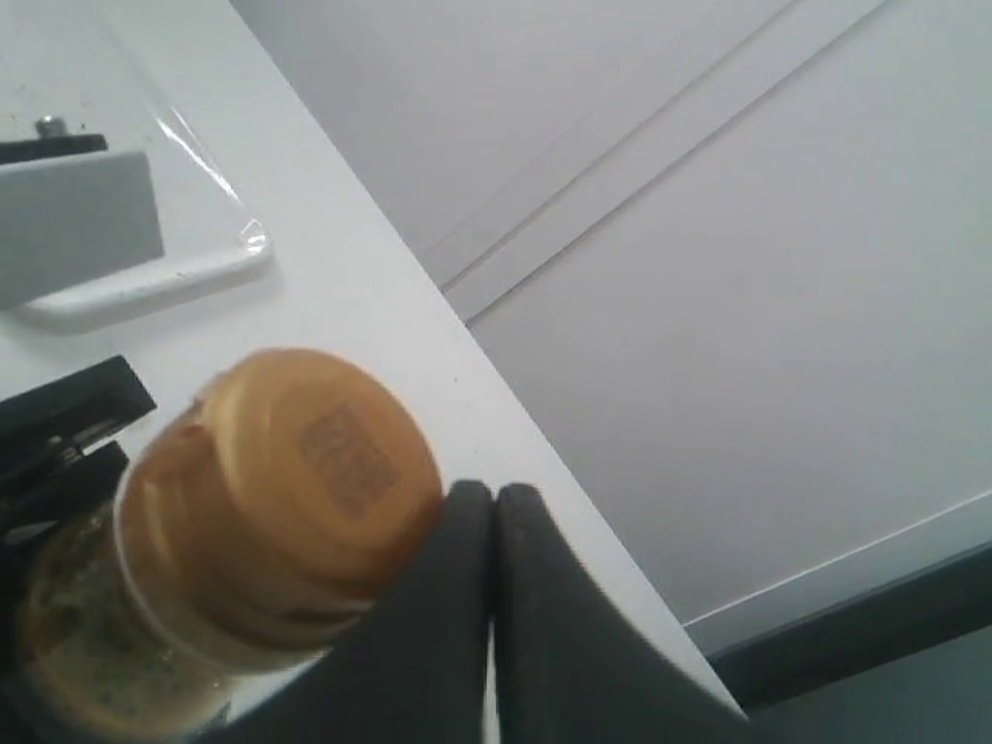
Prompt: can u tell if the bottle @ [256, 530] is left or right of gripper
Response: Left

